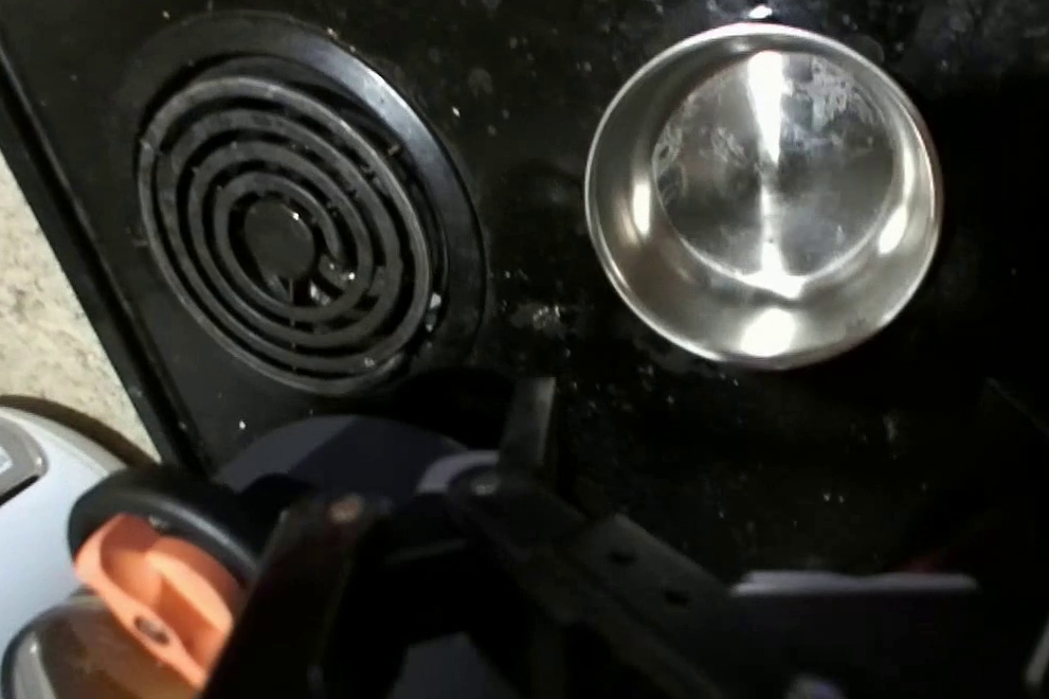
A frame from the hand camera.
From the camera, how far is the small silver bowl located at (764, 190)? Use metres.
0.28 m
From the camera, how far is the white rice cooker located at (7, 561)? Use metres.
0.44 m
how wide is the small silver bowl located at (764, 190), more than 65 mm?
yes
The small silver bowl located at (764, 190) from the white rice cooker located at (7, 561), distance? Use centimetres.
47 cm
